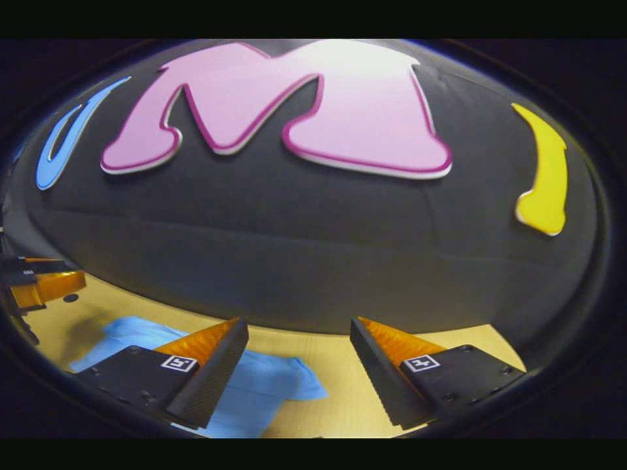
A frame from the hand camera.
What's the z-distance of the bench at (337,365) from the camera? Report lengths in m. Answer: Seen from the camera, the bench at (337,365) lies at a depth of 0.240 metres.
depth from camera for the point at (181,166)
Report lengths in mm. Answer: In camera coordinates, the point at (181,166) has a depth of 155 millimetres.
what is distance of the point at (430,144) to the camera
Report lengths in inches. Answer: In camera coordinates, the point at (430,144) has a depth of 5.4 inches.
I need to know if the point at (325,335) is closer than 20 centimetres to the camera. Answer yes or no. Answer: No
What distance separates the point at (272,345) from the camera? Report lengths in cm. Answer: The camera is separated from the point at (272,345) by 27.7 centimetres.
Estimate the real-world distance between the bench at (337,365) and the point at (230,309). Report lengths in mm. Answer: The actual distance between the bench at (337,365) and the point at (230,309) is close to 202 millimetres.
